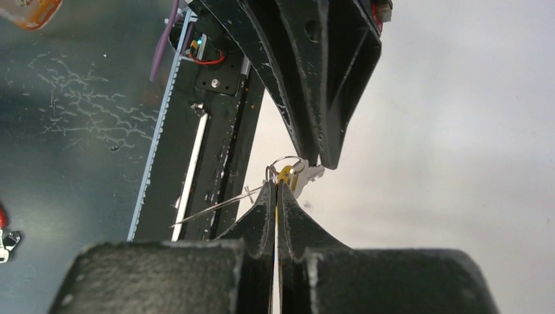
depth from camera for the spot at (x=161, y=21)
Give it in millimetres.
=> 495
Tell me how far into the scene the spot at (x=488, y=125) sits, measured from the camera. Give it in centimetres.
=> 50.0
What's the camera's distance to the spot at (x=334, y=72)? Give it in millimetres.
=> 152
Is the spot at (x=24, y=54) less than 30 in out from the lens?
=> Yes.
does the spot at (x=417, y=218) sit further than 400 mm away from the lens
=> Yes.
